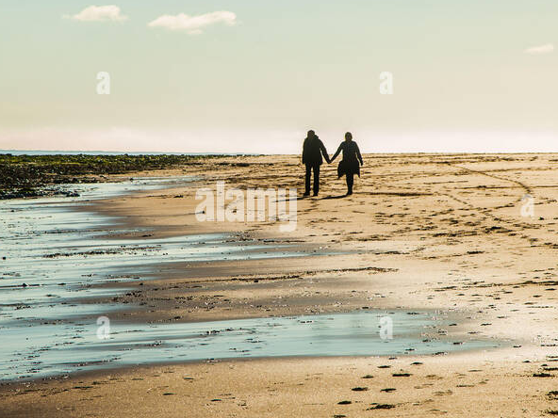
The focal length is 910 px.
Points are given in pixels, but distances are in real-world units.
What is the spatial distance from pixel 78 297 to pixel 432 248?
8484 millimetres

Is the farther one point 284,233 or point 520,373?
point 284,233

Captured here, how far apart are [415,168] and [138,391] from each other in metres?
44.1

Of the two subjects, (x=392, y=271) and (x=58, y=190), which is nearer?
(x=392, y=271)

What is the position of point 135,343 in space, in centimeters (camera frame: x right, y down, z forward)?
(-173, 162, 1091)

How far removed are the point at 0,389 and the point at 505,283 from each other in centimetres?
884

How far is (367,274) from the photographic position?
1642cm

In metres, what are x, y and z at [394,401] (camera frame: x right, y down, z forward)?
(1.01, 1.69, 8.00)

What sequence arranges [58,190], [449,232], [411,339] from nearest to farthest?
[411,339] < [449,232] < [58,190]

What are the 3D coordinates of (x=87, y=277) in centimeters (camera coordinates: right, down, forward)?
(-355, 126, 1675)

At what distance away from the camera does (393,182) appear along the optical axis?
3999cm

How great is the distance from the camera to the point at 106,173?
6528 cm

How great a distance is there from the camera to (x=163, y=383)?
8.84m

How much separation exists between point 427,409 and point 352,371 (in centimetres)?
161

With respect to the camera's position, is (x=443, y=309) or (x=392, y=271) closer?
(x=443, y=309)

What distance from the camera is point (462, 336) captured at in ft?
35.7

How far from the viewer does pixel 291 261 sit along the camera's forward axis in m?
18.4

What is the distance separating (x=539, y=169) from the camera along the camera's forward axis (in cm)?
4427

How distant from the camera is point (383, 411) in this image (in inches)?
302

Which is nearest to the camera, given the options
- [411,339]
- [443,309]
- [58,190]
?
[411,339]

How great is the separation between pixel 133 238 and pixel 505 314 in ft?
43.2

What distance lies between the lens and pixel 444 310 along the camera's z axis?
12775 millimetres

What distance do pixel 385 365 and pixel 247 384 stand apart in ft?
5.10
